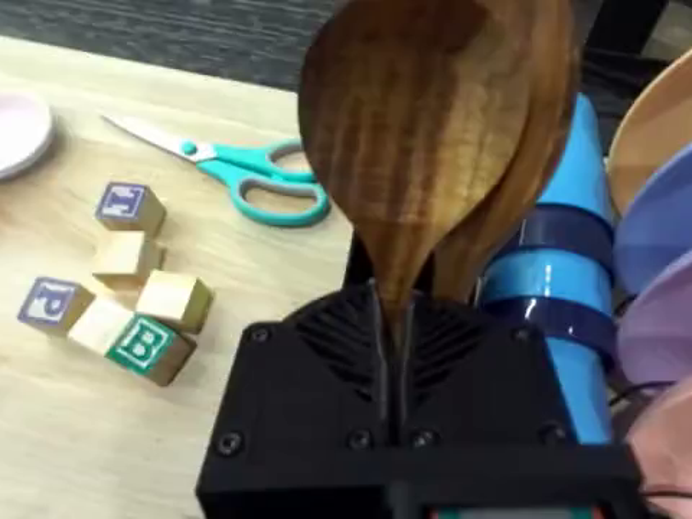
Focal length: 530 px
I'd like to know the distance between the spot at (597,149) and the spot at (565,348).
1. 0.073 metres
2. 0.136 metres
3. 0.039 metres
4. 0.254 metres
2
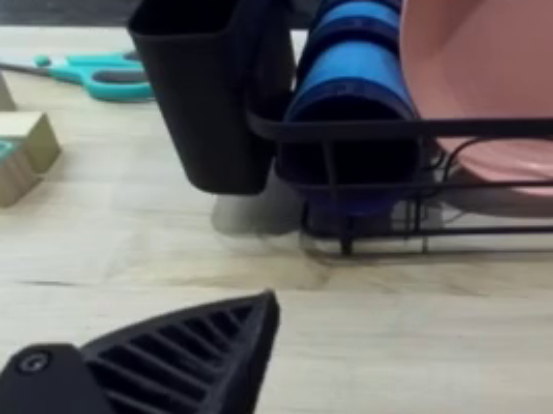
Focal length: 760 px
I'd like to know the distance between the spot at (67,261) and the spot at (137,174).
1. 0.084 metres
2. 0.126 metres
1
